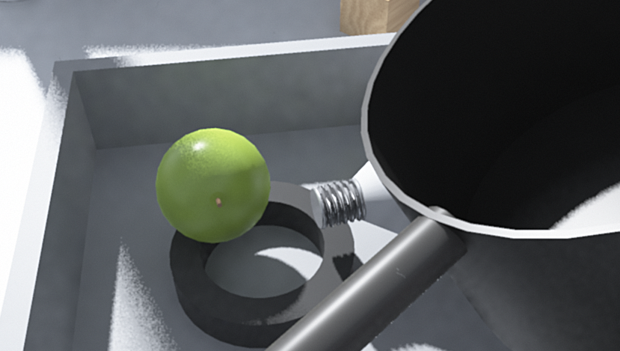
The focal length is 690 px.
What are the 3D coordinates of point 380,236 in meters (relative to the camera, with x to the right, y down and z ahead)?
(0.046, 0.040, 0.458)

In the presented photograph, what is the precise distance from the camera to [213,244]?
17.64 inches

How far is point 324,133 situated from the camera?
20.95 inches

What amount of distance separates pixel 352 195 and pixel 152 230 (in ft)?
0.49

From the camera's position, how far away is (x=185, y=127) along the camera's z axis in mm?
518

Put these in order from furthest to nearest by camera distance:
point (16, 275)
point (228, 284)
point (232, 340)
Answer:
point (228, 284) > point (232, 340) > point (16, 275)

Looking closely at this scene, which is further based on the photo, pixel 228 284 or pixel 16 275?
pixel 228 284

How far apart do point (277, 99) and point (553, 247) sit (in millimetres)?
316

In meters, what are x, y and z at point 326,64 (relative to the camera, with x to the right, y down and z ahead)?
(0.012, -0.079, 0.495)

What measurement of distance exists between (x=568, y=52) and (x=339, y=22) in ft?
0.96

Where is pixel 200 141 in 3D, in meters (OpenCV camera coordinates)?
(-0.062, -0.019, 0.391)

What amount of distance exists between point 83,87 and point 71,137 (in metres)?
0.05

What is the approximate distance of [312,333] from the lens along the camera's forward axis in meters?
0.23

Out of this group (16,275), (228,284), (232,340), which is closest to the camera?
(16,275)

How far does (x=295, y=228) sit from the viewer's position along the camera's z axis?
0.46 meters

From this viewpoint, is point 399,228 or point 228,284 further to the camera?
point 228,284

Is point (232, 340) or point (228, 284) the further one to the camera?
point (228, 284)

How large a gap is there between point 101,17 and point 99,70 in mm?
209

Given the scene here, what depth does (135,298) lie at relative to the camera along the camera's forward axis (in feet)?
1.39

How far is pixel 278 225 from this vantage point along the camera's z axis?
1.524 feet

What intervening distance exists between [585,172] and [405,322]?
0.435ft

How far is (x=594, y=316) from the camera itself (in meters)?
0.25

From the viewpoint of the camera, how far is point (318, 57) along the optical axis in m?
0.49
